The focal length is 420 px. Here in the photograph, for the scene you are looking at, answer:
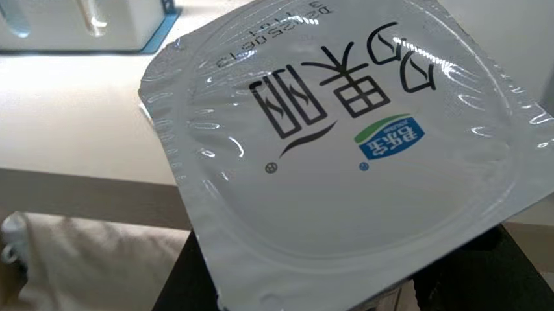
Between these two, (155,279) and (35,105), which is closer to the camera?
(35,105)

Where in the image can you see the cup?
[349, 144]

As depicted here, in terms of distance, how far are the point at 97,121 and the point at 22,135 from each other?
99 millimetres

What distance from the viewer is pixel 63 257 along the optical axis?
913 mm

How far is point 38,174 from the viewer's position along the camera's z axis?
1.797 ft

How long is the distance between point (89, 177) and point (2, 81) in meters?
0.325

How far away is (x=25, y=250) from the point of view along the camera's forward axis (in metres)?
0.920

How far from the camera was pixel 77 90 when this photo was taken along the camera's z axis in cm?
68.3

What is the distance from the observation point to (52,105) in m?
0.655

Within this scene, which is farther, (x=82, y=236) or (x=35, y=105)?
(x=82, y=236)

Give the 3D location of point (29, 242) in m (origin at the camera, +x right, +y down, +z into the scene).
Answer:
(-0.512, 0.181, 0.912)

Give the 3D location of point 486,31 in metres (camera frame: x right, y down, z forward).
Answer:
(0.257, -0.153, 0.508)

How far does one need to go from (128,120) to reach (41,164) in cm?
12.2

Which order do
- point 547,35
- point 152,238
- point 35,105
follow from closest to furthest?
1. point 547,35
2. point 35,105
3. point 152,238

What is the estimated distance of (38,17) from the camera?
73.5 centimetres

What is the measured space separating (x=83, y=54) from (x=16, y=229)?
0.409 metres

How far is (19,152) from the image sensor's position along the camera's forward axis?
57.5 centimetres

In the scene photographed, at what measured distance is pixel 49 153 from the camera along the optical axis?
22.39 inches
